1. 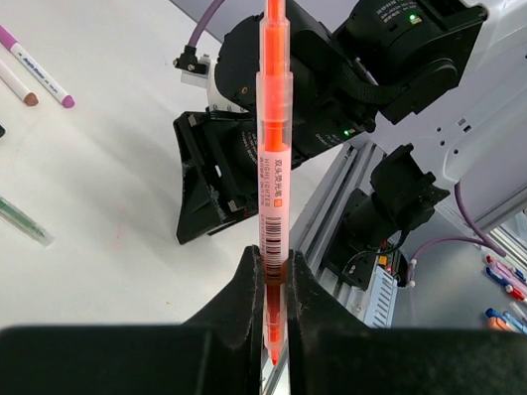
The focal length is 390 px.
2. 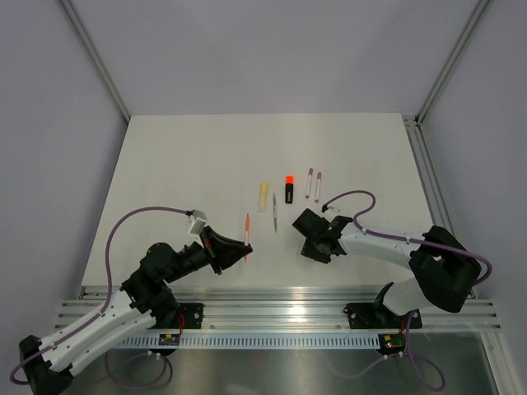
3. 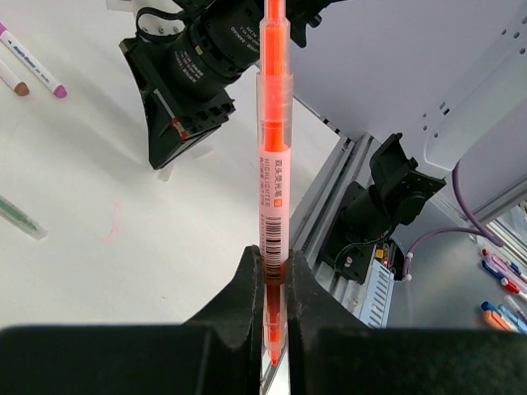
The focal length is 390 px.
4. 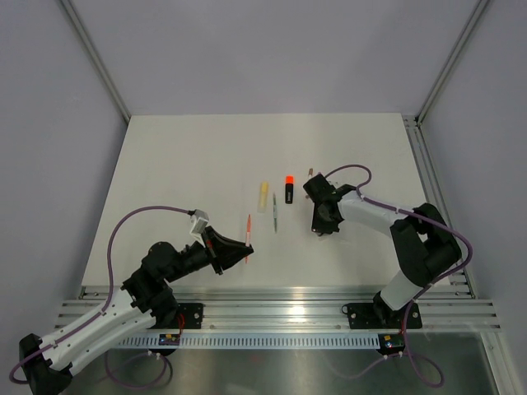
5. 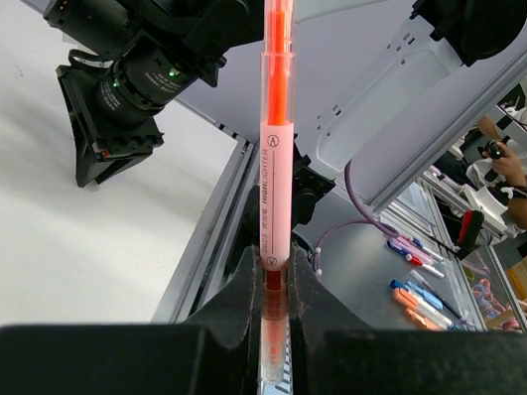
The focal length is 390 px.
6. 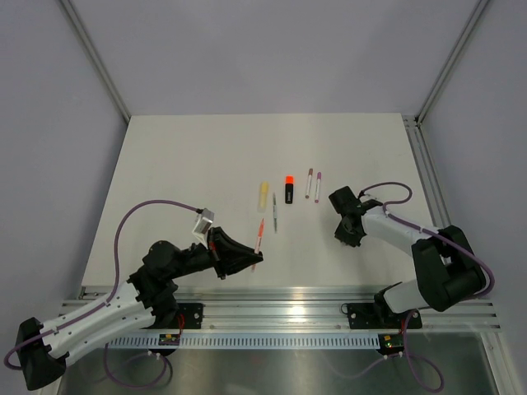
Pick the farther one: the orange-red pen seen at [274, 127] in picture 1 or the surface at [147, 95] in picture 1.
surface at [147, 95] in picture 1
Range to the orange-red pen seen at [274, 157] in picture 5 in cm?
11.0
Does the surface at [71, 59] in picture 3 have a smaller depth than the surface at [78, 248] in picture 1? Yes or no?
no
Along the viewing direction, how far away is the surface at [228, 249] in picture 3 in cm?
41.4
